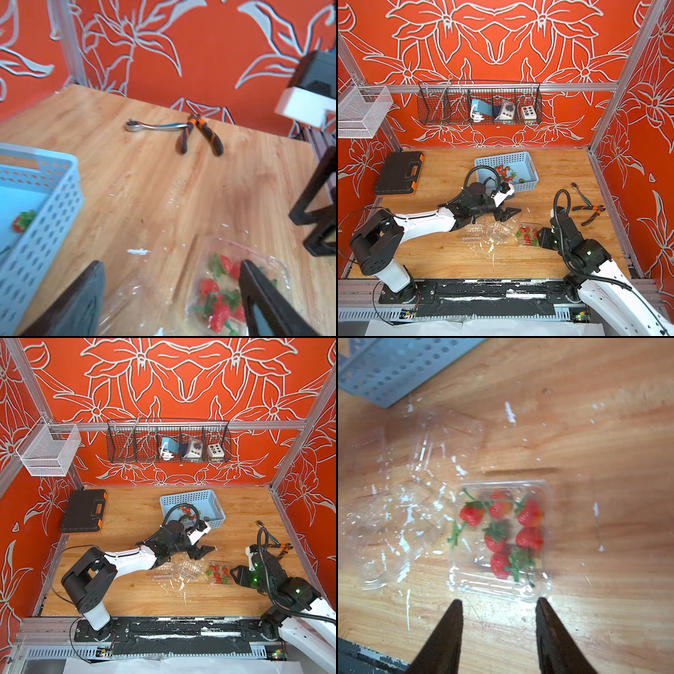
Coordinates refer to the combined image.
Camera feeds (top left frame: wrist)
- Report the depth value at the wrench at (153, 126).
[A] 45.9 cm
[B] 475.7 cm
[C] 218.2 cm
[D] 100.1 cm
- [A] 45.9 cm
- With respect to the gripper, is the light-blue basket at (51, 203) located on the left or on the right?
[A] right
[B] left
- [B] left
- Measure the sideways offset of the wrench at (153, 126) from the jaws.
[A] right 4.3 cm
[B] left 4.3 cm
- [B] left 4.3 cm
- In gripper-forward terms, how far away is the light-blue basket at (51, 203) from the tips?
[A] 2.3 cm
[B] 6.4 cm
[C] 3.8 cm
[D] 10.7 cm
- [D] 10.7 cm
